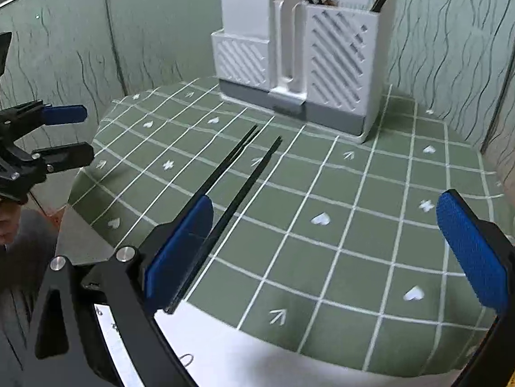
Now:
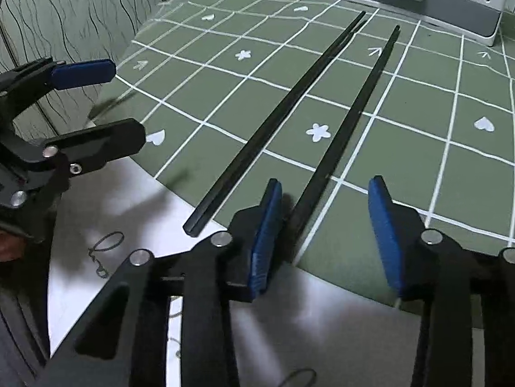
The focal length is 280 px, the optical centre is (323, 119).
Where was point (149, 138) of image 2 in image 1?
[110, 222]
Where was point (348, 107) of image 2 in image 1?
[225, 209]
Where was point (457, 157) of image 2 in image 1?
[290, 246]
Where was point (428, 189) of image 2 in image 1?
[264, 265]
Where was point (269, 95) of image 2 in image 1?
[180, 200]
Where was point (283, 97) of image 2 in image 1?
[188, 201]
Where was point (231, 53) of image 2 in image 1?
[161, 163]
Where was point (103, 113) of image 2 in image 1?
[79, 200]
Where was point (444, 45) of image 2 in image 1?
[315, 150]
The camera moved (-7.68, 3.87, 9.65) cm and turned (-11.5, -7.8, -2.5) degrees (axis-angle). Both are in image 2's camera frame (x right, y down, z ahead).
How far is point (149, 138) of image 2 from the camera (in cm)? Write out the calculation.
Match in image 1: (110, 222)
Lens distortion: too large to triangulate
Estimated depth ≈ 16.2 cm
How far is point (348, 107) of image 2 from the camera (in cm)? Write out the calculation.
Match in image 1: (225, 209)
Lens distortion: too large to triangulate
Estimated depth ≈ 17.7 cm
